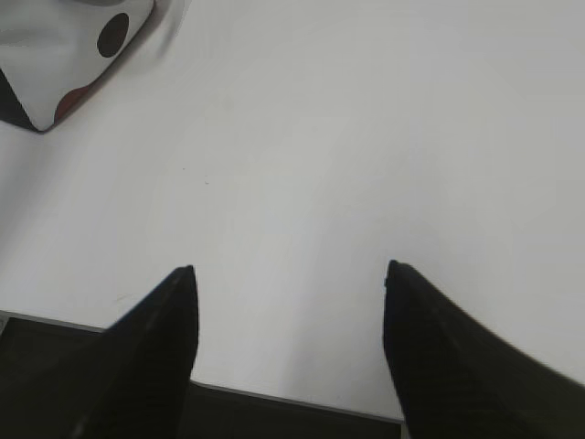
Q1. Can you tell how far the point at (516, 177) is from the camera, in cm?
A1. 39.2

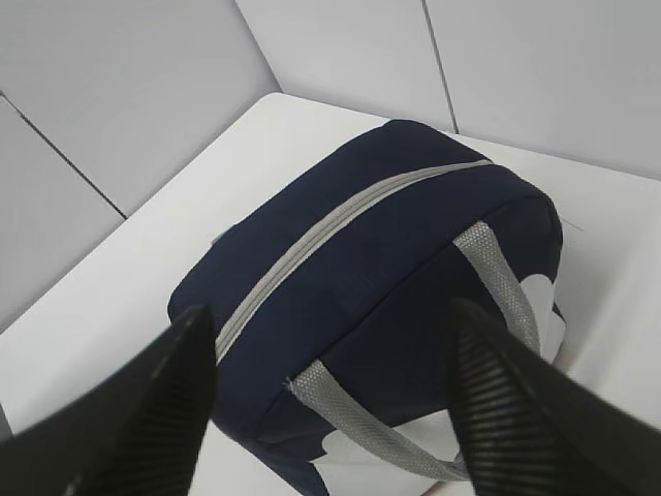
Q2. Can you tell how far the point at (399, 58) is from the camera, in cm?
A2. 61.7

